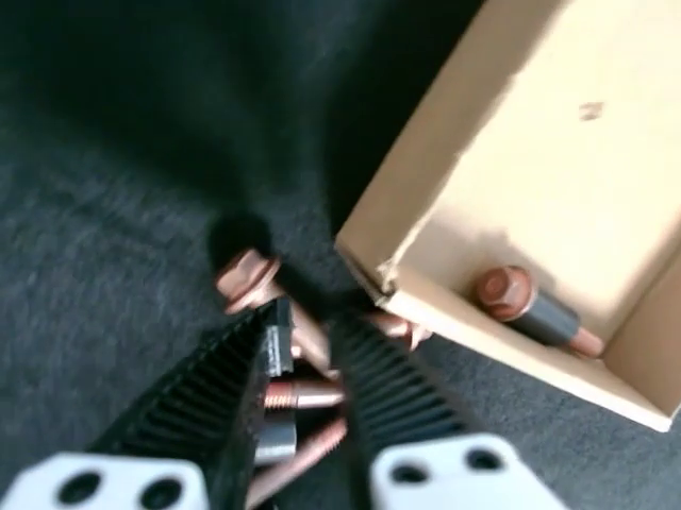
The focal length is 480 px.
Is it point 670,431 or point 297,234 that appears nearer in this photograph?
point 297,234

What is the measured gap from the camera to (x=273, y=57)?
0.132 meters

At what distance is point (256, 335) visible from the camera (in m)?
0.114

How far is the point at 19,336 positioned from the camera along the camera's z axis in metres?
0.139

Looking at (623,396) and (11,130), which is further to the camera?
(623,396)

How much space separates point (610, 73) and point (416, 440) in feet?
0.462

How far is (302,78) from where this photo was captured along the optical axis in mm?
136

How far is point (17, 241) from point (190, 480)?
9.6 cm

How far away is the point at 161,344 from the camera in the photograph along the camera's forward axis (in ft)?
0.494

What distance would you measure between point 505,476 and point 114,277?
116mm

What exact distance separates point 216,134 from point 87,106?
0.032 meters

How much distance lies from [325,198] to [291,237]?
1.6 centimetres

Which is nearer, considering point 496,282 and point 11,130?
point 11,130

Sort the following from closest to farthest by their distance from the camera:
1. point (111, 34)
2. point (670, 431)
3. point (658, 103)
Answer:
1. point (111, 34)
2. point (658, 103)
3. point (670, 431)

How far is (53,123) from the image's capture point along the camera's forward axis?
12.3cm

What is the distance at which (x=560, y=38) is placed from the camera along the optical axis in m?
0.150

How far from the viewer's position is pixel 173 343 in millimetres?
152

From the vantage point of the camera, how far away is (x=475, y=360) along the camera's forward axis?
0.186 meters

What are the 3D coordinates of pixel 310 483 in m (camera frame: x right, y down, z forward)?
(-0.012, 0.088, 0.185)

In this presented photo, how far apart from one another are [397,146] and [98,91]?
0.083 meters

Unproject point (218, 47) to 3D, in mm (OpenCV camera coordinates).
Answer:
(-32, -55, 128)

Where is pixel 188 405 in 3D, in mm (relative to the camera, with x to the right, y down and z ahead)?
(-29, 28, 91)

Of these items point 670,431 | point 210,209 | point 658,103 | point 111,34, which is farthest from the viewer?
point 670,431
